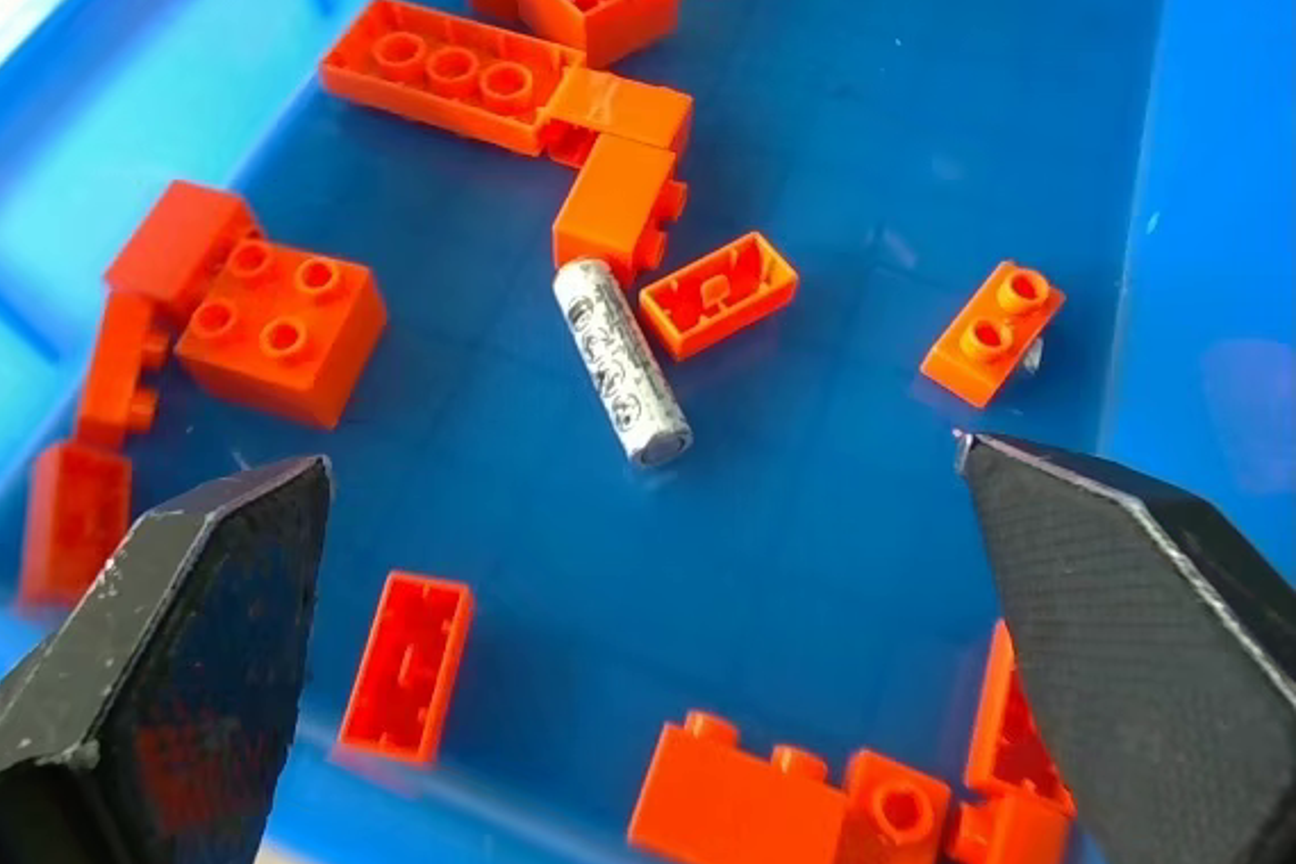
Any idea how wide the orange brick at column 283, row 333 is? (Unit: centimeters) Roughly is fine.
3

